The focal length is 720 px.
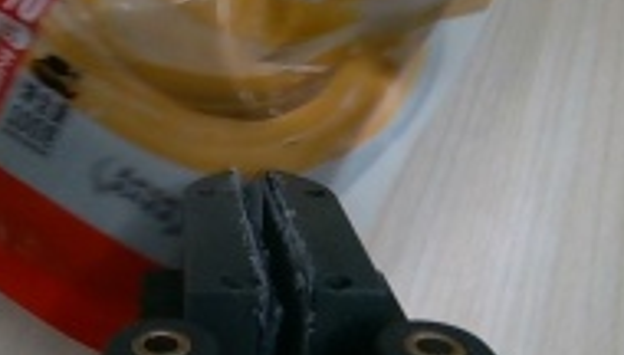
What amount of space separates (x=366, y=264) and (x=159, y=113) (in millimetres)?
37

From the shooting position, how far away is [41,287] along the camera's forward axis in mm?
106

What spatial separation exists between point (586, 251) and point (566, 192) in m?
0.014

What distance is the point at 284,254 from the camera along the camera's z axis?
3.35 inches

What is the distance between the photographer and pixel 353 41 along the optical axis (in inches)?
4.89

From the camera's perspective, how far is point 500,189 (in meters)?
0.174

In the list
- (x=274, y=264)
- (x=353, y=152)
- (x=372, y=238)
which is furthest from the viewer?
(x=372, y=238)

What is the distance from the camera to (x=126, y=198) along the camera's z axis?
100 mm

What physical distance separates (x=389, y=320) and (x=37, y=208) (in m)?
0.055

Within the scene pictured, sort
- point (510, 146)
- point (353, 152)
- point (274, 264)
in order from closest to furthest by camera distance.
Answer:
point (274, 264)
point (353, 152)
point (510, 146)

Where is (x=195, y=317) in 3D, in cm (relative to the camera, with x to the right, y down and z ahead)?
(-1.3, 1.5, 7.5)

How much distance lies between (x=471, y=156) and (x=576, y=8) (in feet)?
0.191

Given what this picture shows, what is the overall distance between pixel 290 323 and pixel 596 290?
0.363 ft

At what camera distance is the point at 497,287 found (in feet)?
0.537

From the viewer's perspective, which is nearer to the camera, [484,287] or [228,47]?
[228,47]

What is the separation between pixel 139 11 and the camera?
11.4 cm

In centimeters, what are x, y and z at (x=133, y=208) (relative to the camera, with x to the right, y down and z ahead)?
(-2.6, 0.5, 10.1)

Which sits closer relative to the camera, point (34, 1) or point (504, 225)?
point (34, 1)

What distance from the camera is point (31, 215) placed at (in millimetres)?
102

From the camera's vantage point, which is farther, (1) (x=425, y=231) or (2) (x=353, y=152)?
(1) (x=425, y=231)

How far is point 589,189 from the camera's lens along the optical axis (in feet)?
0.593

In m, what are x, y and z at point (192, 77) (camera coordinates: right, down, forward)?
(-0.017, -0.014, 0.099)
